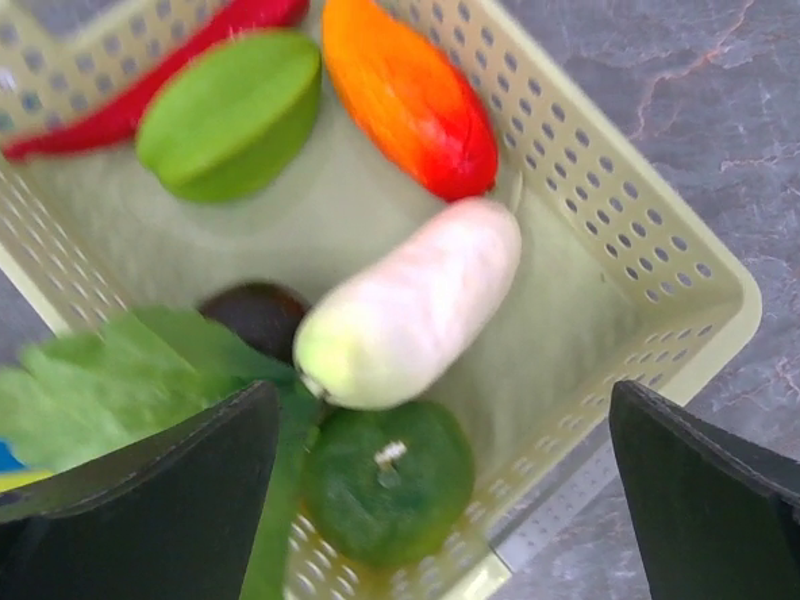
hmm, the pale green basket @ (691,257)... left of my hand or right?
right
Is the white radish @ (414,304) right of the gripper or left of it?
left
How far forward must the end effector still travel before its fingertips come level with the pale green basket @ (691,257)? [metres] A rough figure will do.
0.10
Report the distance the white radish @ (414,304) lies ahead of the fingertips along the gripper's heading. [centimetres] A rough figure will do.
7
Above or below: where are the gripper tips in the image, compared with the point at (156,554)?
above
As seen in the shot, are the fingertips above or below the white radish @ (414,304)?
below
